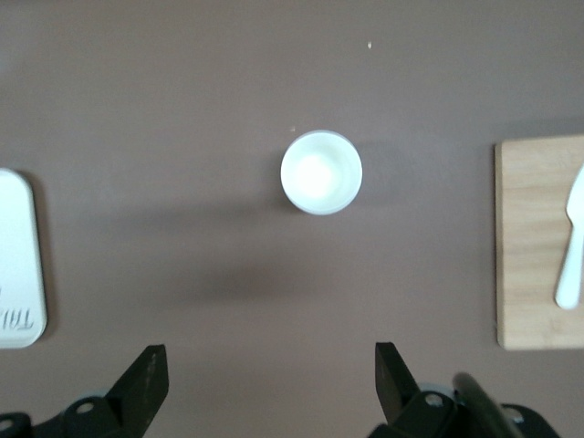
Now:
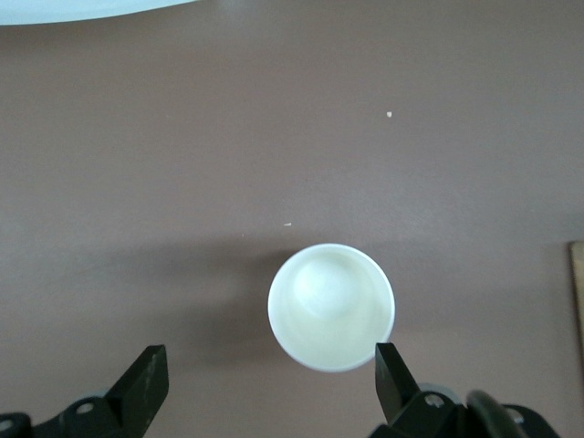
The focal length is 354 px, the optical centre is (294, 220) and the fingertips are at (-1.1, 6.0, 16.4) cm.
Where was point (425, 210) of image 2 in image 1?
[394, 119]
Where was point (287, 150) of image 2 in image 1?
[293, 73]
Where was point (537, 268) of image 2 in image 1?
[470, 162]
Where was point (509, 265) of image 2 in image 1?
[450, 159]
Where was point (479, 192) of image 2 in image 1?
[433, 106]
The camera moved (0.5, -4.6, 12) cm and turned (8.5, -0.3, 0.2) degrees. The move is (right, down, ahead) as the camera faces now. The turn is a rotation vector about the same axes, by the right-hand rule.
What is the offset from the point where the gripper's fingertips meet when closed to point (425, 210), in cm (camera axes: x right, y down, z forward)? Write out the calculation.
In image 1: (394, 119)
Lens distortion: small
With the camera's turn undone = (394, 119) rotated by (-8.5, 0.3, -0.2) degrees = (393, 173)
Shift in y = 173 - 210 = -37 px
Pixels from centre = 173 - 220 = -47 px
Depth = (focal length · move down - pixels from centre · move ahead) / shift = (354 · (-4.6) - (-47) · 12) / (-37) = (-1628.4 - (-564)) / (-37) = -1064.4 / (-37) = 28.8 cm
Right of the camera = (x - centre x) · depth / focal length = (425 - 294) · 28.8 / 354 = 10.7 cm
Down from the camera = (y - centre y) · depth / focal length = (210 - 220) · 28.8 / 354 = -0.8 cm
Offset = (right, down, depth) - fingertips = (10.7, -0.8, 28.8) - (-1.1, 6.0, 16.4) = (11.8, -6.8, 12.4) cm
If I closed now, would that point be between the fingertips? no
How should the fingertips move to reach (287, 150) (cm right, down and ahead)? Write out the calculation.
In image 1: (293, 73)
Lens distortion: small
With the camera's turn undone = (293, 73) rotated by (-8.5, 0.3, -0.2) degrees = (294, 131)
Shift in y = 131 - 150 = -19 px
Pixels from centre = 131 - 220 = -89 px
Depth = (focal length · move down - pixels from centre · move ahead) / shift = (354 · (-4.6) - (-89) · 12) / (-19) = (-1628.4 - (-1068)) / (-19) = -560.4 / (-19) = 29.5 cm
Right of the camera = (x - centre x) · depth / focal length = (287 - 294) · 29.5 / 354 = -0.6 cm
Down from the camera = (y - centre y) · depth / focal length = (150 - 220) · 29.5 / 354 = -5.8 cm
Offset = (right, down, depth) - fingertips = (-0.6, -5.8, 29.5) - (-1.1, 6.0, 16.4) = (0.5, -11.8, 13.1) cm
If I closed now, would that point be between the fingertips? no
